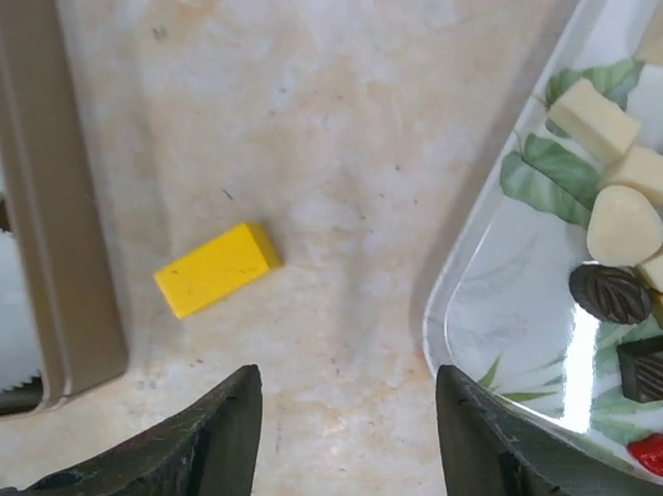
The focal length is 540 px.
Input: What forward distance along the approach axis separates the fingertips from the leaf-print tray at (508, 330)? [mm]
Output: 74
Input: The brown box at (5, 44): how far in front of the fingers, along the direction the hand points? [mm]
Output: 141
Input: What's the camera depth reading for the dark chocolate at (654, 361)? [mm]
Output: 237
